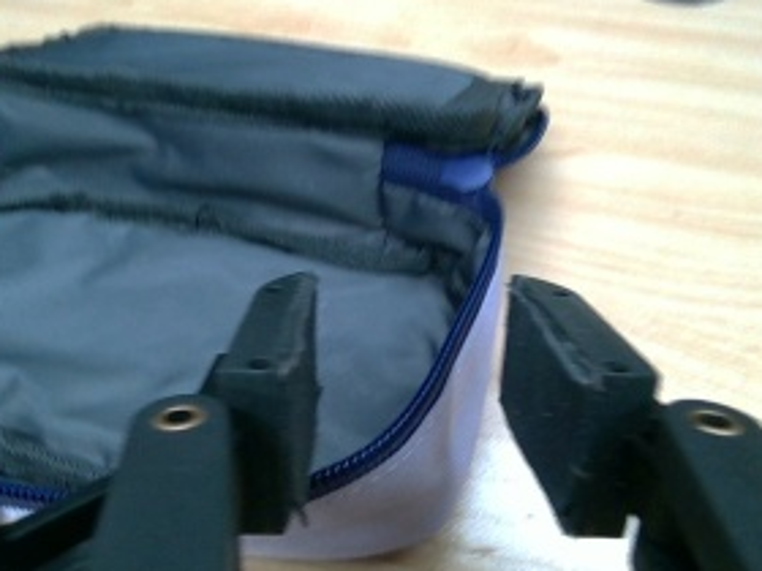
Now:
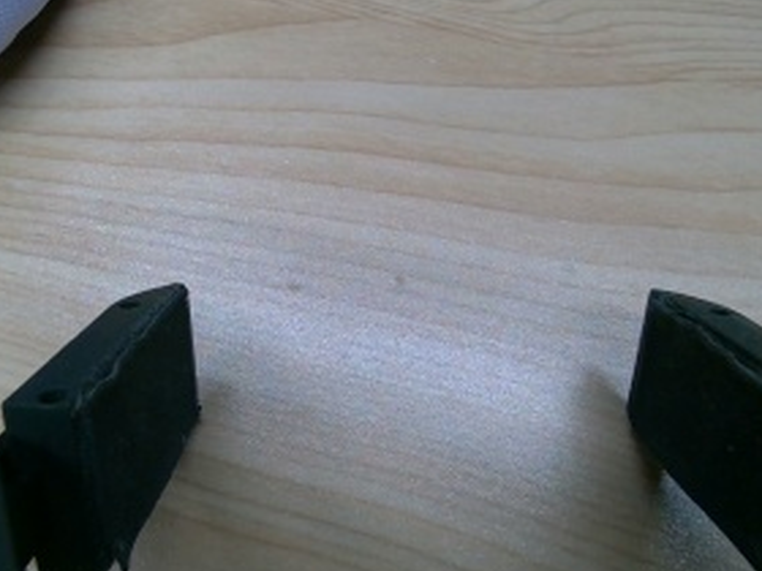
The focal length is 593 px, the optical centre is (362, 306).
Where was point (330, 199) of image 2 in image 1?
out of view
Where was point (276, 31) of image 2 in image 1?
hidden
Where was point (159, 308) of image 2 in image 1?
on the gripper
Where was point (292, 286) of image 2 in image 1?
out of view
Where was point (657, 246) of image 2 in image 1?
out of view
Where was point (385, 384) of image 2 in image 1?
out of view
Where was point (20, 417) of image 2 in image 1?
on the gripper
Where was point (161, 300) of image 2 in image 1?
on the gripper
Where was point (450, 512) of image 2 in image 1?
out of view
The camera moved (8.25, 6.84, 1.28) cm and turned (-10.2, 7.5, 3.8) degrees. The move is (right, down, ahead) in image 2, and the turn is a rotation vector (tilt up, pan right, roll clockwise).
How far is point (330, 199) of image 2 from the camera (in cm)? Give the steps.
In image 1: out of view, so can't triangulate
Estimated depth ≈ 12.3 cm
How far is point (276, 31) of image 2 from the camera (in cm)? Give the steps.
In image 1: hidden, so can't triangulate
Estimated depth ≈ 14.7 cm
